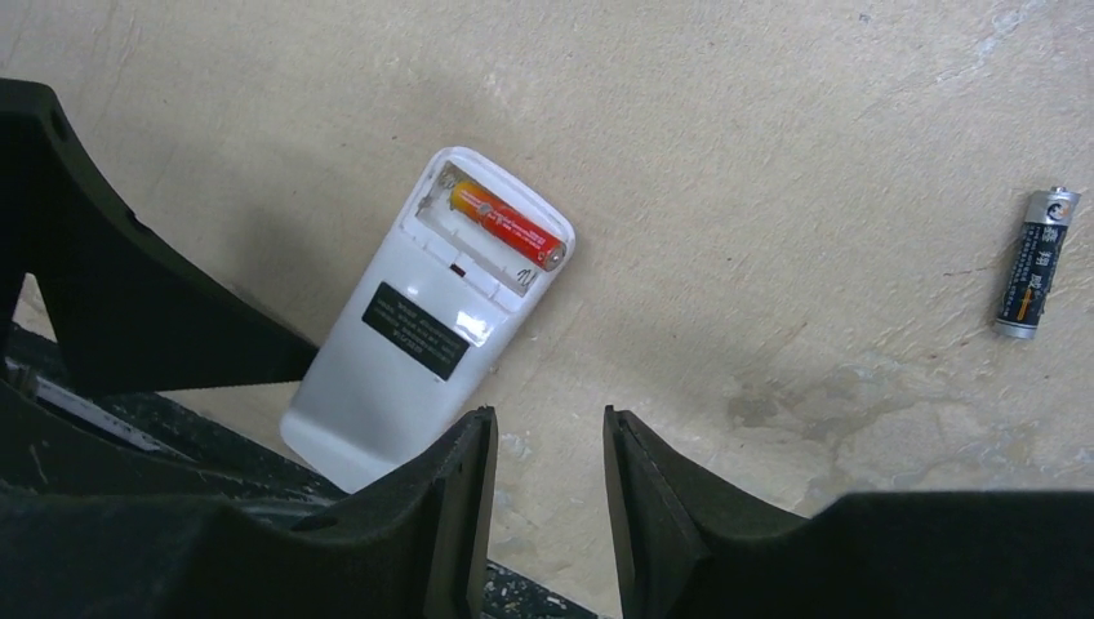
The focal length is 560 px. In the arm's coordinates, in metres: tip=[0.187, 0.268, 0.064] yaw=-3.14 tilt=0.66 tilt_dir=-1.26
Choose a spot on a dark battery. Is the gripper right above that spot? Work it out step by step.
Dark battery: pixel (1054, 203)
Spot straight below the gripper: (586, 364)
Offset right in the picture: about 0.131 m
Offset up in the picture: about 0.056 m
Picture right, in the arm's axes = (cos(yaw), sin(yaw)) = (cos(-3.14), sin(-3.14)) = (-1.000, -0.002)
Picture up, in the arm's axes = (-sin(yaw), cos(yaw)) = (0.002, -1.000)
Move = offset right * picture right + offset up * picture up = 0.131 * (-1.000, -0.002) + 0.056 * (0.002, -1.000) = (-0.131, -0.056) m
Target = tip + move = (0.187, 0.268) + (-0.131, -0.056) = (0.056, 0.212) m
Length of the move = sqrt((-0.131)^2 + (-0.056)^2) = 0.142 m
Lined up (within 0.02 m)? 0.142 >= 0.02, so no
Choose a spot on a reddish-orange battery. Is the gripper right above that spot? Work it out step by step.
Reddish-orange battery: pixel (476, 203)
Spot straight below the gripper: (586, 364)
Offset right in the picture: about -0.032 m
Offset up in the picture: about 0.055 m
Picture right, in the arm's axes = (cos(yaw), sin(yaw)) = (cos(-3.14), sin(-3.14)) = (-1.000, -0.002)
Picture up, in the arm's axes = (-sin(yaw), cos(yaw)) = (0.002, -1.000)
Move = offset right * picture right + offset up * picture up = -0.032 * (-1.000, -0.002) + 0.055 * (0.002, -1.000) = (0.032, -0.055) m
Target = tip + move = (0.187, 0.268) + (0.032, -0.055) = (0.219, 0.213) m
Length of the move = sqrt(0.032^2 + (-0.055)^2) = 0.064 m
Lined up (within 0.02 m)? 0.064 >= 0.02, so no
